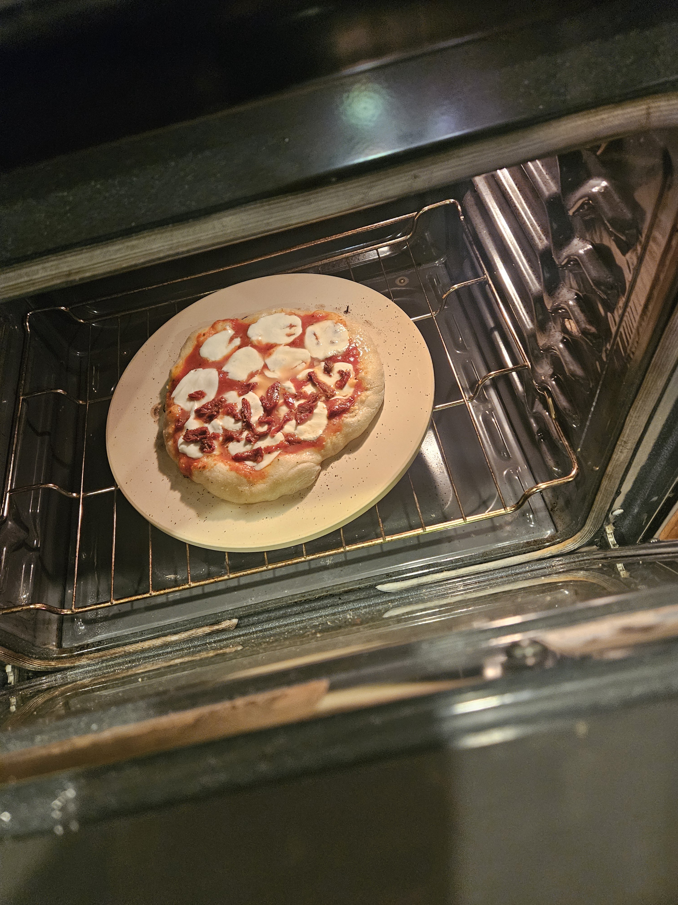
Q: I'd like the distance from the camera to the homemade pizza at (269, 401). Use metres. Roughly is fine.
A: 0.61 metres
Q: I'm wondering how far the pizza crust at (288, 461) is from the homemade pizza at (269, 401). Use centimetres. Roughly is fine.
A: 7 centimetres
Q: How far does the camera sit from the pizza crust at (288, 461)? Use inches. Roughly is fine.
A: 23 inches
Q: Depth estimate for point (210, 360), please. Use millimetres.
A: 650 millimetres
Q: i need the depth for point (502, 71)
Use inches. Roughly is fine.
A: 12 inches
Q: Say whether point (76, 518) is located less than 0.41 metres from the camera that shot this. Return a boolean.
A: false
